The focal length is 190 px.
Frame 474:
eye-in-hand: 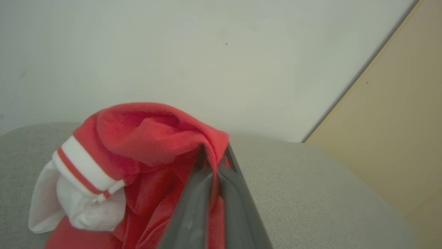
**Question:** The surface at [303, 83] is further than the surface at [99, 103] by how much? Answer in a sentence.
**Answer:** The additional distance from the camera to the surface at [303, 83], beyond the surface at [99, 103], is 9.7 inches.

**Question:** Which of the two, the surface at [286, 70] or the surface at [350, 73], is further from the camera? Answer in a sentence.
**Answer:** Checking the surface at [286, 70] against the surface at [350, 73], the farther from the camera turns out to be the surface at [350, 73].

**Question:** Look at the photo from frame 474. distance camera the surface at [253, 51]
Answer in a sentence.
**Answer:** Measured from the camera, the surface at [253, 51] is 19.2 inches away.

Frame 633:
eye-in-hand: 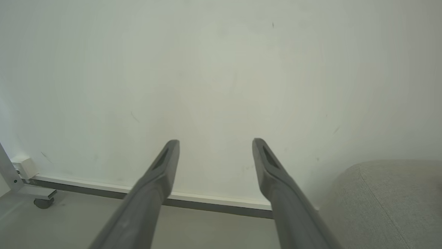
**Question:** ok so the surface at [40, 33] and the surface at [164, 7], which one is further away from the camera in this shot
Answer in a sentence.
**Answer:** Of the surface at [40, 33] and the surface at [164, 7], the one with the larger depth is the surface at [40, 33].

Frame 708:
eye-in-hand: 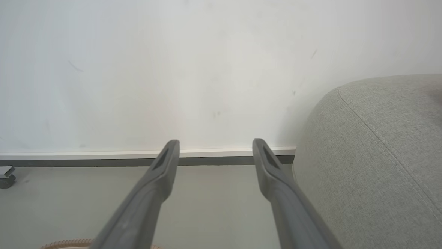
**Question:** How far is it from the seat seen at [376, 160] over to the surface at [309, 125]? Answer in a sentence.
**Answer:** The real-world distance between the seat seen at [376, 160] and the surface at [309, 125] is approximately 6.6 inches.

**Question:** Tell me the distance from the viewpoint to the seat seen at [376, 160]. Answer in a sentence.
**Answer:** From where the picture was taken, the seat seen at [376, 160] is about 7.6 inches away.

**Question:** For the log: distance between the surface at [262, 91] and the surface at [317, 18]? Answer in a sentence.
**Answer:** Going straight from the surface at [262, 91] to the surface at [317, 18] covers 6.9 inches.

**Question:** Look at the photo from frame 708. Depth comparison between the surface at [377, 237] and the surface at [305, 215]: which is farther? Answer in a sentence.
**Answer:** Between the surface at [377, 237] and the surface at [305, 215], the more distant from the lens is the surface at [377, 237].

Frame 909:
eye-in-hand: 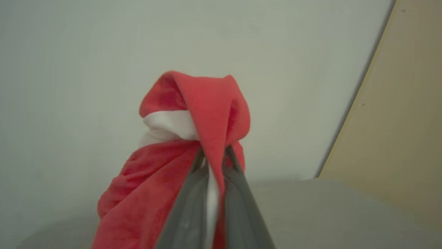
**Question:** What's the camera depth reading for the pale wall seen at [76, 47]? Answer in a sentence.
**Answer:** Relative to the camera, the pale wall seen at [76, 47] sits at a depth of 12.0 inches.

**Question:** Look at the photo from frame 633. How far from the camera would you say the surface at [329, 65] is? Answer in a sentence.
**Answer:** The surface at [329, 65] sits 16.1 inches from the camera.

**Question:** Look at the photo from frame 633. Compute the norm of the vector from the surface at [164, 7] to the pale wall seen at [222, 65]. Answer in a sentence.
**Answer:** Taking depth into account, the surface at [164, 7] and the pale wall seen at [222, 65] are 7.2 inches apart.

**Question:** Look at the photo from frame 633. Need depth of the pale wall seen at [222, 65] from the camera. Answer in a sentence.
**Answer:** The pale wall seen at [222, 65] lies at roughly 18.0 inches from the camera.

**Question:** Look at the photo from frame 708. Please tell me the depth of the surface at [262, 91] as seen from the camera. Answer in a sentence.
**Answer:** The distance between the lens and the surface at [262, 91] is 17.8 inches.

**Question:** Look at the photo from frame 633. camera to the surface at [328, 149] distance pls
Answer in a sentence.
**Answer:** The depth of the surface at [328, 149] is 18.7 inches.

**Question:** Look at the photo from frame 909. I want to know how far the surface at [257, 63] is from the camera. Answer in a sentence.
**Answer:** The z-distance from the camera to the surface at [257, 63] is 18.4 inches.

